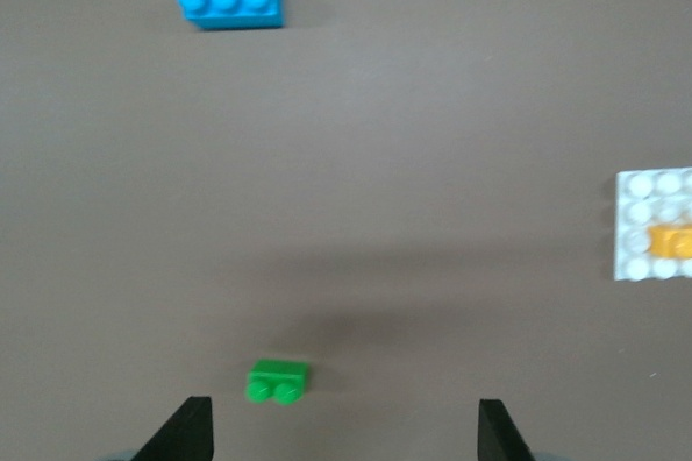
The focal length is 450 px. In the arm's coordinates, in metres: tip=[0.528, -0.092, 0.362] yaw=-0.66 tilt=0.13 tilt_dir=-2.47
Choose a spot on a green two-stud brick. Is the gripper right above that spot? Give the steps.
Green two-stud brick: pixel (280, 381)
Spot straight below the gripper: (376, 224)
Gap right in the picture ≈ -0.114 m
Gap up in the picture ≈ -0.177 m
Picture right, in the arm's axes = (cos(yaw), sin(yaw)) = (cos(-0.66), sin(-0.66)) = (0.790, -0.613)
Picture up, in the arm's axes = (-sin(yaw), cos(yaw)) = (0.613, 0.790)
Move = gap right · picture right + gap up · picture up = -0.114 · (0.790, -0.613) + (-0.177) · (0.613, 0.790) = (-0.199, -0.070) m
Goal = tip + move = (0.528, -0.092) + (-0.199, -0.070) = (0.329, -0.162) m
Length of the move = √((-0.199)² + (-0.070)²) = 0.211 m
Lined up (within 0.02 m)? 0.211 ≥ 0.02, so no
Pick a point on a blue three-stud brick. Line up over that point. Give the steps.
Blue three-stud brick: pixel (223, 5)
Spot straight below the gripper: (376, 224)
Gap right in the picture ≈ -0.148 m
Gap up in the picture ≈ 0.231 m
Picture right, in the arm's axes = (cos(yaw), sin(yaw)) = (cos(-0.66), sin(-0.66)) = (0.790, -0.613)
Picture up, in the arm's axes = (-sin(yaw), cos(yaw)) = (0.613, 0.790)
Move = gap right · picture right + gap up · picture up = -0.148 · (0.790, -0.613) + 0.231 · (0.613, 0.790) = (0.025, 0.273) m
Goal = tip + move = (0.528, -0.092) + (0.025, 0.273) = (0.553, 0.181) m
Length of the move = √(0.025² + 0.273²) = 0.274 m
Lined up before moving (within 0.02 m)? 0.274 ≥ 0.02, so no
